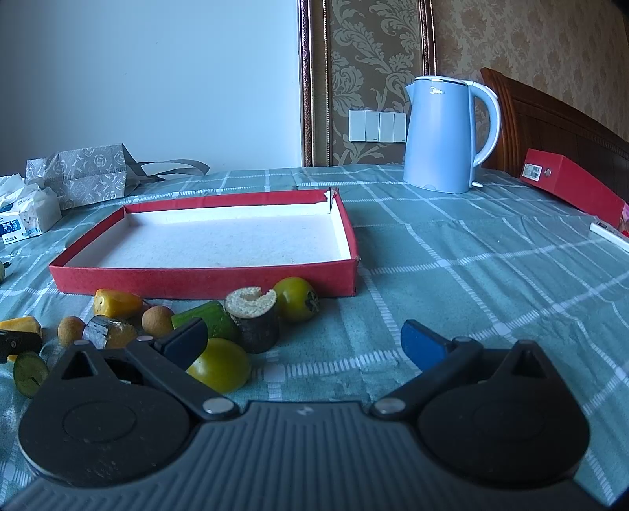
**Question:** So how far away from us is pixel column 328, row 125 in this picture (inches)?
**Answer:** ~29.2 inches

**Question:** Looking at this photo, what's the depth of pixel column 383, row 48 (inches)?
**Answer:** ~26.1 inches

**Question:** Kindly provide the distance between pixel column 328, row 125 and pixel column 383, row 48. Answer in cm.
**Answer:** ~29.0 centimeters

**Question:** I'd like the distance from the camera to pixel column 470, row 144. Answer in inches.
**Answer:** ~19.4 inches

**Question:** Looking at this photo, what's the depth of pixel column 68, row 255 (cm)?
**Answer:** ~25.7 centimeters

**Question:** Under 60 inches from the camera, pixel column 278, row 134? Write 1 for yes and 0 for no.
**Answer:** 1

